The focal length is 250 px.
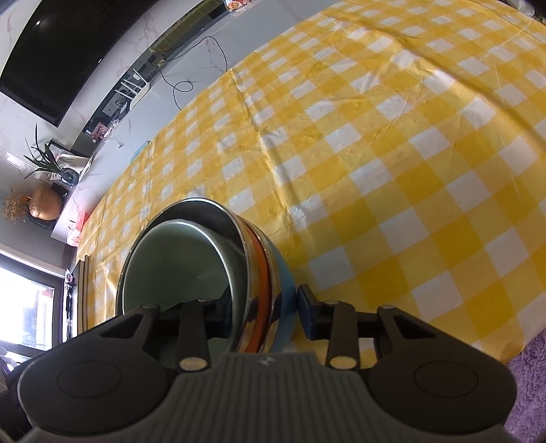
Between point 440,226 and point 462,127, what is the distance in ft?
0.32

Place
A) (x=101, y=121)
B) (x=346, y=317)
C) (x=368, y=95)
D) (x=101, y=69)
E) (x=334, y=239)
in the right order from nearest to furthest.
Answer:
(x=346, y=317) → (x=334, y=239) → (x=368, y=95) → (x=101, y=69) → (x=101, y=121)

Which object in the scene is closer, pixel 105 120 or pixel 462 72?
pixel 462 72

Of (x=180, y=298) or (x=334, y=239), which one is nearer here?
(x=180, y=298)

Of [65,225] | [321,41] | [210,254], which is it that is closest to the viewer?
[210,254]

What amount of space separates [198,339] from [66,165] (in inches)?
83.25

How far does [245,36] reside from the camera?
3.624 feet

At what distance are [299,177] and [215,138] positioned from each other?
0.17 meters

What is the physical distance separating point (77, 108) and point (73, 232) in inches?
36.40

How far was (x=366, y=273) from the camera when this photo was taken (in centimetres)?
17.2

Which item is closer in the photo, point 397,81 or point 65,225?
point 397,81

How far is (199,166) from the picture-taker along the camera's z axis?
34.4 cm

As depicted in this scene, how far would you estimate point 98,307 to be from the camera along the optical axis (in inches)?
15.33

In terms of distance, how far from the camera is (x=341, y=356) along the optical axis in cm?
6.0

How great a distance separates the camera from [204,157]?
0.34 metres

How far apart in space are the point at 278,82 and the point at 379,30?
174mm

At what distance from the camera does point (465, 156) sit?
153 millimetres

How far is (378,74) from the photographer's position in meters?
0.23

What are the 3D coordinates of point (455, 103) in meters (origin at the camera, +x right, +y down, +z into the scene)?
(0.172, -0.117, 0.168)

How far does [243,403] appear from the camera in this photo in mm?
43

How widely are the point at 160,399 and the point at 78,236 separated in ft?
6.80

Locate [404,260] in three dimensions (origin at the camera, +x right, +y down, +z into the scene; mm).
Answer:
(94, 21, 160)

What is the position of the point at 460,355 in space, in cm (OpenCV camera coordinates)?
(5.4, 3.5, 5.0)
